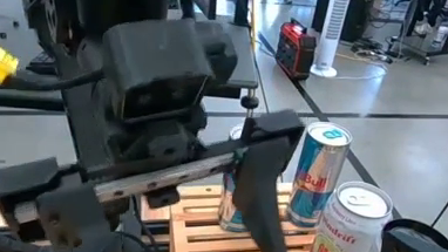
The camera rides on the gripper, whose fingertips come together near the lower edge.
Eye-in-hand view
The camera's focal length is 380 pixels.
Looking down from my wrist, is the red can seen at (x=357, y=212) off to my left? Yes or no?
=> no
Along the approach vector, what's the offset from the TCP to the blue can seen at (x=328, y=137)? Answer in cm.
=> 33.7 centimeters
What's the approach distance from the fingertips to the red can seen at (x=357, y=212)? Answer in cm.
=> 23.2 centimeters
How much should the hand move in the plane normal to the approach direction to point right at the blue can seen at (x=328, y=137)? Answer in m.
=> 0.117 meters to the right / 0.054 meters down
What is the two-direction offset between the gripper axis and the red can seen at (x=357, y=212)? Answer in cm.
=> 12.1 centimeters to the right / 10.1 centimeters down
